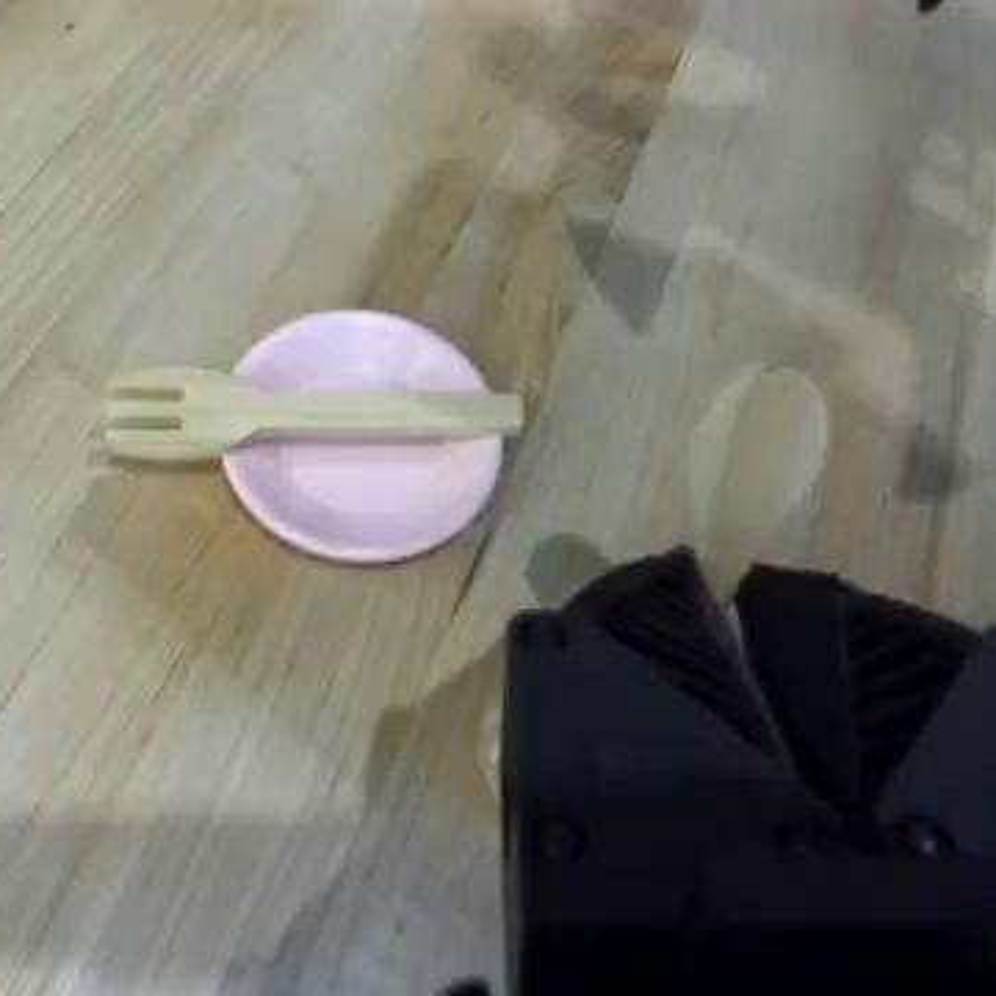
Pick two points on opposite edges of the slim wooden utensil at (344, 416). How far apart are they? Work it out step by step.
True span ≈ 11.5 cm
Edge pixels: (98, 416), (524, 416)
Span in pixels = 524 - 98 = 426 px
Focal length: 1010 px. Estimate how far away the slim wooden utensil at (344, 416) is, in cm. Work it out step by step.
Depth = focal length × true span / span in pixels = 1010 × 11.5 / 426 = 27.3 cm
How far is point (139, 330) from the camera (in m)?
0.29
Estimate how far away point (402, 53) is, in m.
0.36
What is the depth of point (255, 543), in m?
0.27
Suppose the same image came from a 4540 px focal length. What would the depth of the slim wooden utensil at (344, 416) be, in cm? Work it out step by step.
Depth = focal length × true span / span in pixels = 4540 × 11.5 / 426 = 122.6 cm
